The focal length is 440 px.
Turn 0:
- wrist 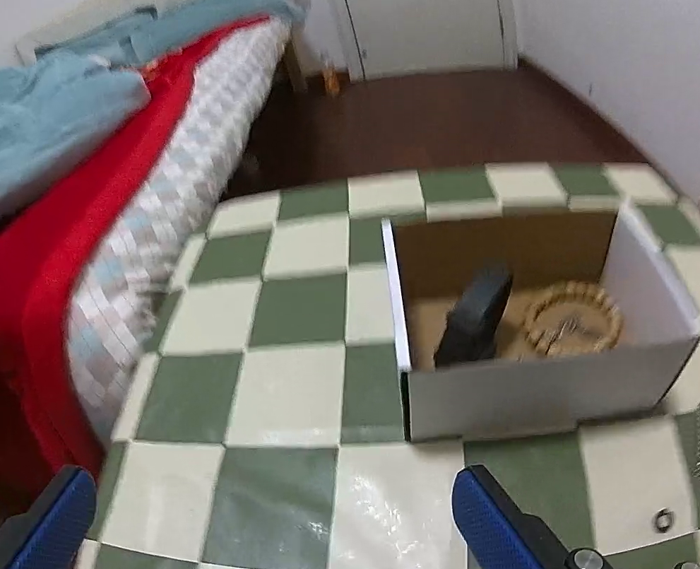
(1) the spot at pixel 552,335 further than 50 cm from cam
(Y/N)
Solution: N
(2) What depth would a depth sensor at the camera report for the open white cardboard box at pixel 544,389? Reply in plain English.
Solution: From the viewpoint of this photo, the open white cardboard box at pixel 544,389 is 20 cm away.
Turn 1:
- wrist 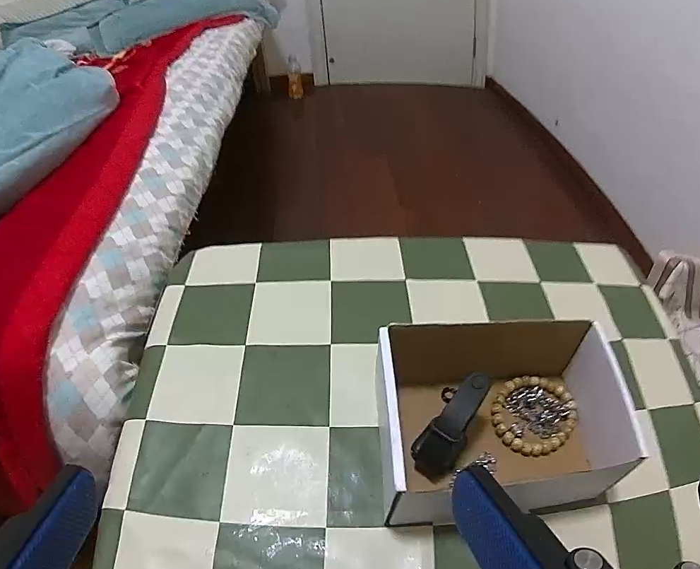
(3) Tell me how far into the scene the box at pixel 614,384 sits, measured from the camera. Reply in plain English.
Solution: By my estimate, the box at pixel 614,384 is 26 cm from the camera.
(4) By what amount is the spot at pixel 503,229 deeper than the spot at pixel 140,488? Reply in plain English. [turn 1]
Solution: The distance from the camera to the spot at pixel 503,229 exceeds that to the spot at pixel 140,488 by 95 cm.
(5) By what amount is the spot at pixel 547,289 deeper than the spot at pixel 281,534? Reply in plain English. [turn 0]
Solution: Taking the spot at pixel 281,534 as the reference, the spot at pixel 547,289 is farther away by 10 cm.
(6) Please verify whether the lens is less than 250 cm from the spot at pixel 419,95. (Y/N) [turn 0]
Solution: Y
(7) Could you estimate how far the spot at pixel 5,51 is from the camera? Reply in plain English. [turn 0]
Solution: The scene depth at the spot at pixel 5,51 is 163 cm.
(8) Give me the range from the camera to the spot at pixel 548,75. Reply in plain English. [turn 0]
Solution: The spot at pixel 548,75 sits 171 cm from the camera.
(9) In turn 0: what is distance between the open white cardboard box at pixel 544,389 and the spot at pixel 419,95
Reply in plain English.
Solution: Straight-line distance, the open white cardboard box at pixel 544,389 to the spot at pixel 419,95: 184 cm.
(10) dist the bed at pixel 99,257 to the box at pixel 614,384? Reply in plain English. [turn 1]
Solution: The segment joining the bed at pixel 99,257 and the box at pixel 614,384 has a length of 49 cm.
